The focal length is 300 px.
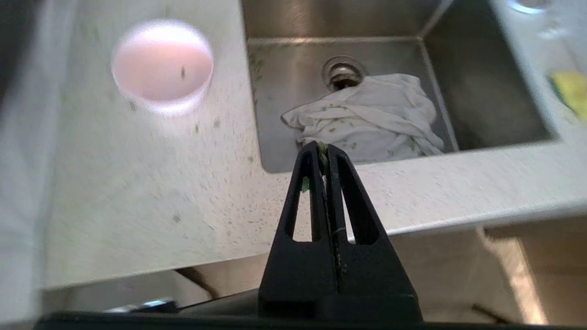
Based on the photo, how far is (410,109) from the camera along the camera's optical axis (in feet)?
2.40

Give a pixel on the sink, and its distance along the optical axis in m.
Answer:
[482, 91], 0.675 m

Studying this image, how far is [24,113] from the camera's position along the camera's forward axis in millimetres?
362

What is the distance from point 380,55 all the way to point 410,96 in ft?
0.51

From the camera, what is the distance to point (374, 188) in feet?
1.36

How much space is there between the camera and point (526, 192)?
44.4cm

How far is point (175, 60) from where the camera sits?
1.372ft

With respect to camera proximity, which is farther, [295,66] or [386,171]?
[295,66]

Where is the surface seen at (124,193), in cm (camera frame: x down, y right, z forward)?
(3.5, -20.6, 35.6)

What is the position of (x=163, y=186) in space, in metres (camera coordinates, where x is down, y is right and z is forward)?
(0.027, -0.164, 0.366)

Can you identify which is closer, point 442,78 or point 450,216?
point 450,216

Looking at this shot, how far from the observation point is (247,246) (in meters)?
0.35

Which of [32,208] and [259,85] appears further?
[259,85]

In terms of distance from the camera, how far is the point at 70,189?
347 millimetres

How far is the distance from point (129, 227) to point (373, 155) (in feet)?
1.67

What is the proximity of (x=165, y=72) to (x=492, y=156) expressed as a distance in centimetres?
50.8

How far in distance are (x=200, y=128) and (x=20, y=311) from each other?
0.27 meters

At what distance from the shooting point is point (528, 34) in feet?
1.90

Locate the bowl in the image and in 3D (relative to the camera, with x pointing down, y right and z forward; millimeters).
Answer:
(163, 63), at (-141, -186, 414)
